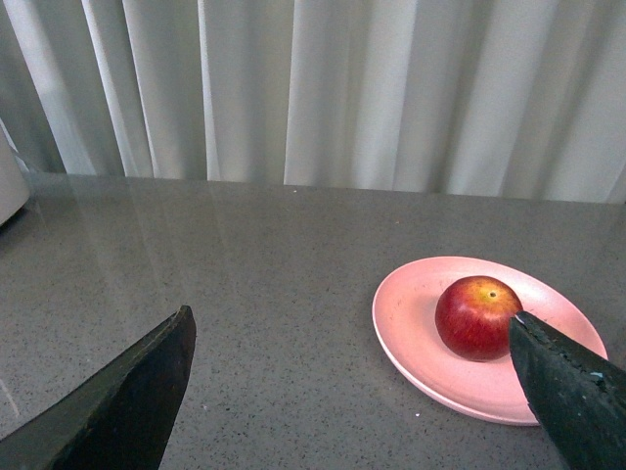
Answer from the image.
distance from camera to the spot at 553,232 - 60.6 centimetres
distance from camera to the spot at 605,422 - 7.1 centimetres
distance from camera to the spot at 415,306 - 45.1 centimetres
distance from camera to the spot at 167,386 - 8.5 centimetres
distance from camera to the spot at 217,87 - 65.4 centimetres
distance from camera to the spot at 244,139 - 72.4 centimetres
